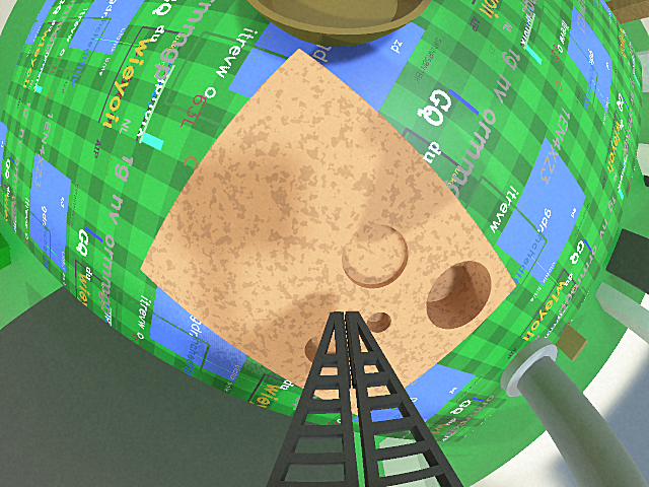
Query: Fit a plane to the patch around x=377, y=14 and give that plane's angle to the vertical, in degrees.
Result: 90 degrees
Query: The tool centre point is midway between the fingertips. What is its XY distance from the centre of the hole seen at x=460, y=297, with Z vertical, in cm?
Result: 7.0 centimeters
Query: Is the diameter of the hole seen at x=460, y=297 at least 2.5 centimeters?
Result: Yes
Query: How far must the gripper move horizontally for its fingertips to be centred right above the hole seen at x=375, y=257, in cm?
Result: 2.3 centimeters
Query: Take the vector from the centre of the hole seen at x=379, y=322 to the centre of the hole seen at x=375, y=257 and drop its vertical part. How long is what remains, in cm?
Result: 3.8 centimeters
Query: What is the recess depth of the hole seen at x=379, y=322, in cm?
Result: 1.1 centimeters
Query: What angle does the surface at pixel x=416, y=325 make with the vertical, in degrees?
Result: 90 degrees
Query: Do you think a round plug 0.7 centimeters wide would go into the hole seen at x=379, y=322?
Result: Yes
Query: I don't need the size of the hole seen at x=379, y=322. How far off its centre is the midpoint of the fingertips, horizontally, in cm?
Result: 3.1 centimeters
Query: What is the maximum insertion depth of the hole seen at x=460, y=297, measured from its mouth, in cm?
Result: 3.4 centimeters
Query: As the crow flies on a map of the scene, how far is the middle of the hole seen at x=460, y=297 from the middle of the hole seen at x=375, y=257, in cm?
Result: 5.8 centimeters
